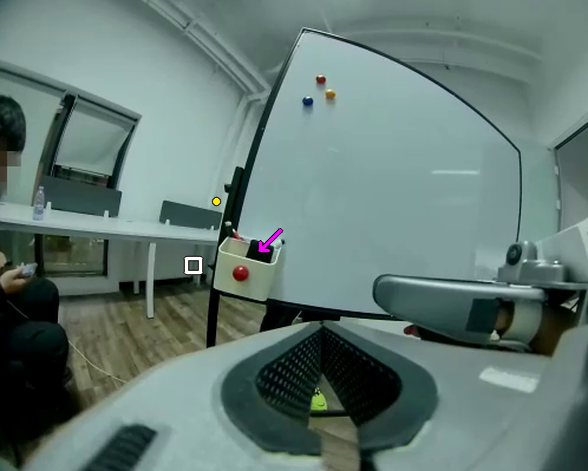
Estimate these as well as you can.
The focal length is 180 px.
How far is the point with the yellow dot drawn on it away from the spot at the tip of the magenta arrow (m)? 2.322 m
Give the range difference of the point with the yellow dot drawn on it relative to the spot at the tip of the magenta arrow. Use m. 2.029 m
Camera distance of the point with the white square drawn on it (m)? 2.295 m
